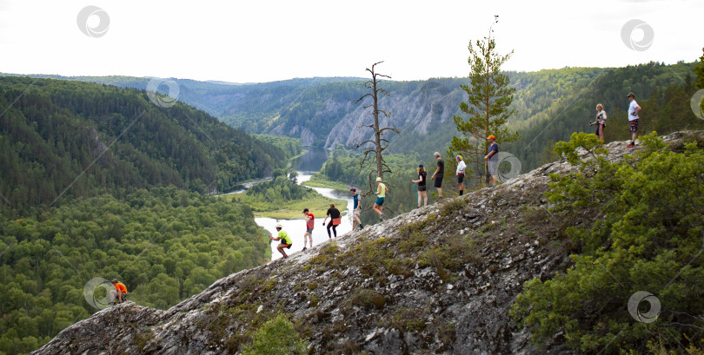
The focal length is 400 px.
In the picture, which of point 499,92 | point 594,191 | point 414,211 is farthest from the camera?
point 499,92

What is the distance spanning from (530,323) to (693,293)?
123 inches

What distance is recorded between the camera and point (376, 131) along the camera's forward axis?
24109 millimetres

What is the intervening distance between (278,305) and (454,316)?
6.38m

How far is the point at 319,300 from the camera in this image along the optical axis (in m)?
14.1

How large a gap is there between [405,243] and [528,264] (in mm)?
4645

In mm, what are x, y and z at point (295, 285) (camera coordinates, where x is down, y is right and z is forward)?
(4145, -2156, 15539)

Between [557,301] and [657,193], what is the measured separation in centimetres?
309

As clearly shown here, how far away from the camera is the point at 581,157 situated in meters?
11.5

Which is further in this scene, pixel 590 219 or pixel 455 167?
pixel 455 167

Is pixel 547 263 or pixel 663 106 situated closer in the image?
pixel 547 263

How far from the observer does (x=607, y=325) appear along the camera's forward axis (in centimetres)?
866

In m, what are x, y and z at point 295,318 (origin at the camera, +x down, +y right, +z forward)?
(4.75, -1.92, 13.62)

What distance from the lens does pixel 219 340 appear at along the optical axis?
1411 centimetres

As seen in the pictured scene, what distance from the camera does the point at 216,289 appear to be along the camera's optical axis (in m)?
17.9

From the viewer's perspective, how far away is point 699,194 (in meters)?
8.48

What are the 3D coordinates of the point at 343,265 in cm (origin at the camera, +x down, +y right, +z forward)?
(336, -32, 1546)

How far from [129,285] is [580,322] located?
86.1 metres

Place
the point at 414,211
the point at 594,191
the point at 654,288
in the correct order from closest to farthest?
the point at 654,288 < the point at 594,191 < the point at 414,211

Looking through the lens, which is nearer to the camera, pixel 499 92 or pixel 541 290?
pixel 541 290

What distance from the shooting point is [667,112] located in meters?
45.1

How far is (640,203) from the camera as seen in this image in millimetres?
8656

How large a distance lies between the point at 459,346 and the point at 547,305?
9.24 ft
